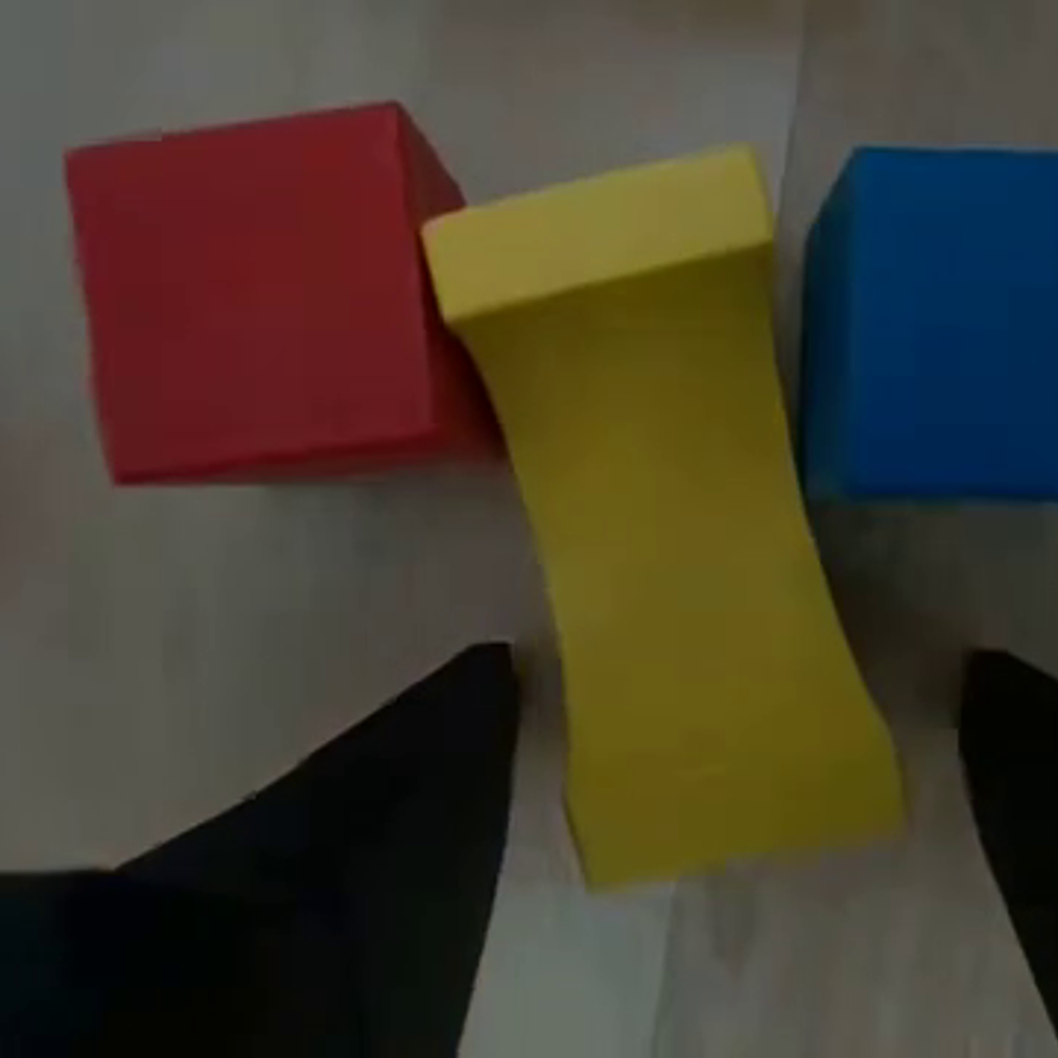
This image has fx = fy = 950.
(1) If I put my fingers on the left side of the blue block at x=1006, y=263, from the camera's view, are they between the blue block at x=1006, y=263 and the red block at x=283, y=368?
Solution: yes
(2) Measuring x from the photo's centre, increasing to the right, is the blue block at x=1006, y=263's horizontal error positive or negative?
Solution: positive
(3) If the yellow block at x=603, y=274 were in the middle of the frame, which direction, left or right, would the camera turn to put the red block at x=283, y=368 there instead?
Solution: left
